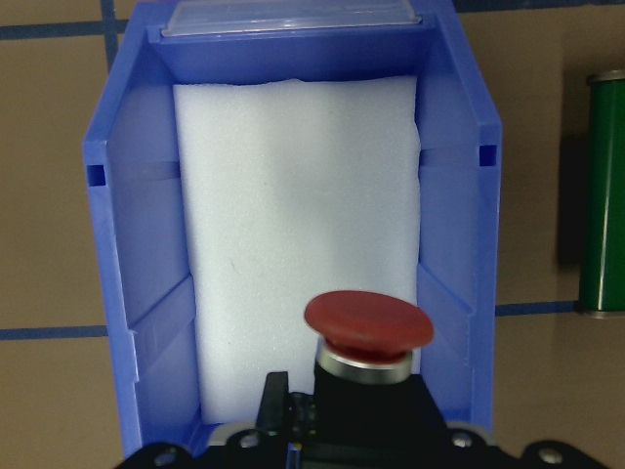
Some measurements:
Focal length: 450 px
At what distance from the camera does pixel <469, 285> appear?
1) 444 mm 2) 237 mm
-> 2)
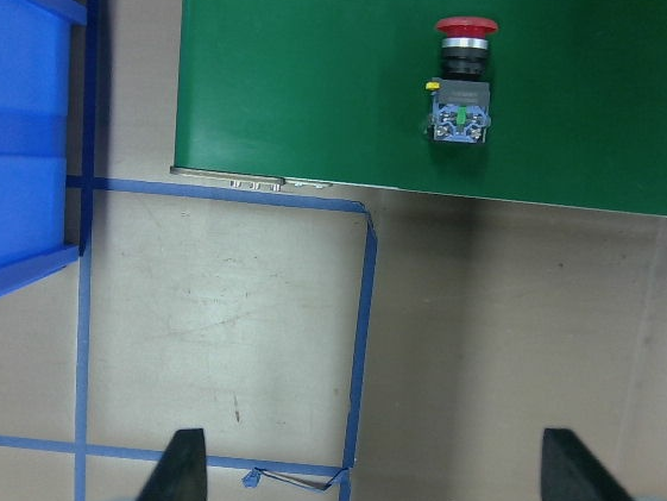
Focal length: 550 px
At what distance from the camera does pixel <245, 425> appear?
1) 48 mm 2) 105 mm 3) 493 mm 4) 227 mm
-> 3)
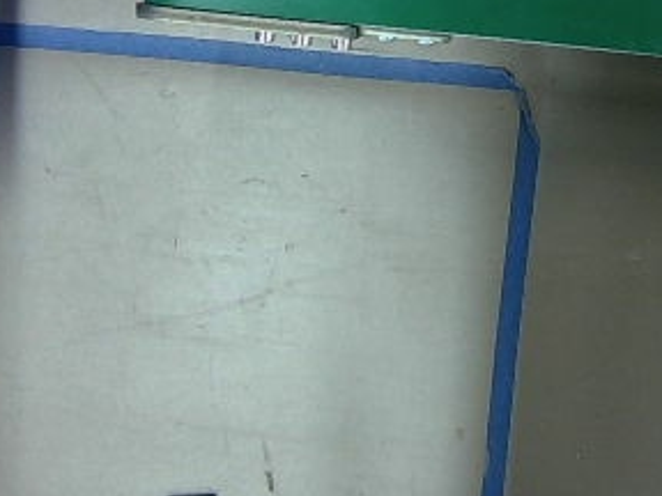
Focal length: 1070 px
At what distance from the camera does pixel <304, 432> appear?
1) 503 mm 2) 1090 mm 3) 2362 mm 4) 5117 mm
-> 1)
